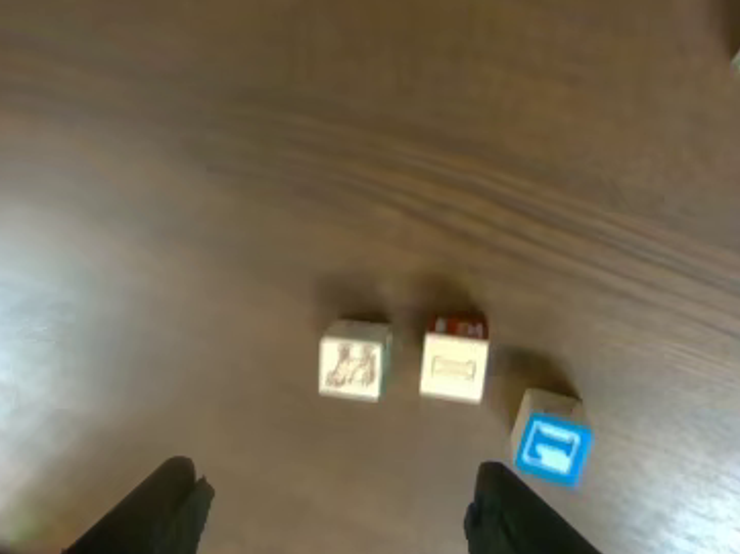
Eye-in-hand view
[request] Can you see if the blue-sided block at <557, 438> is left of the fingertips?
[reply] no
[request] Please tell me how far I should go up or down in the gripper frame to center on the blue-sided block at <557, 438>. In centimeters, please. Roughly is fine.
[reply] 14 centimeters down
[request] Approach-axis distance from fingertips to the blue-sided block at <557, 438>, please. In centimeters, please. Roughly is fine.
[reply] 17 centimeters
